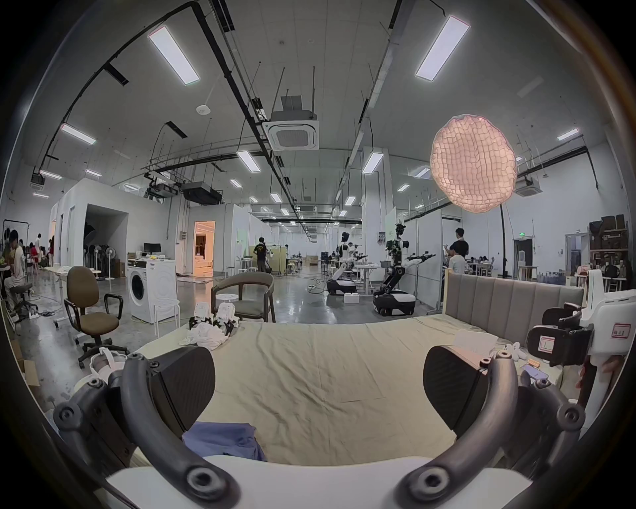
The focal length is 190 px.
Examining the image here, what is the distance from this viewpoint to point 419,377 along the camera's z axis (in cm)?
58.0

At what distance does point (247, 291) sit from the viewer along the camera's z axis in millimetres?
4708

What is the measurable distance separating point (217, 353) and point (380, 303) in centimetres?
261.2

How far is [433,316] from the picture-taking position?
4.271 ft

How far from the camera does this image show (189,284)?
5.14 meters

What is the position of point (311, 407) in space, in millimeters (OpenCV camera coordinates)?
(-22, 484, 468)

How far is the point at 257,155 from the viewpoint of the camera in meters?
4.54

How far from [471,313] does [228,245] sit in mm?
7493

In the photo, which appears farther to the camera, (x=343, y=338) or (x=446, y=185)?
(x=446, y=185)

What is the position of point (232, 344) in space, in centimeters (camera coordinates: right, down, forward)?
(-46.3, 48.3, 87.1)

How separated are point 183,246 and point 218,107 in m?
5.48

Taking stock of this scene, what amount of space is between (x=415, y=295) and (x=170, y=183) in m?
8.70

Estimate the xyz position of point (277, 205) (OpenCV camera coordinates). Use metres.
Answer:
(-1.860, -2.238, 8.215)

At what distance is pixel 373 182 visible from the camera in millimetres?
6530

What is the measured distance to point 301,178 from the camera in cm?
844.2

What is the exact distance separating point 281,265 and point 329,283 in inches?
147.28

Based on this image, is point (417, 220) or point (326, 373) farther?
point (417, 220)

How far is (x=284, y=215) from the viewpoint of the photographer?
27.251 feet

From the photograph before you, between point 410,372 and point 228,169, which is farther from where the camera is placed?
point 228,169

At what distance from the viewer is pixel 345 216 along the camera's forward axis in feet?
27.76

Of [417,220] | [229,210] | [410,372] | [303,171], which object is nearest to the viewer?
[410,372]

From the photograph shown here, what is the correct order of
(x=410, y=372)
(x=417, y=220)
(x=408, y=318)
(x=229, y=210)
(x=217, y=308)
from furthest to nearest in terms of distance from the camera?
(x=229, y=210), (x=417, y=220), (x=217, y=308), (x=408, y=318), (x=410, y=372)

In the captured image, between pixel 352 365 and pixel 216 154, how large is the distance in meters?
7.97
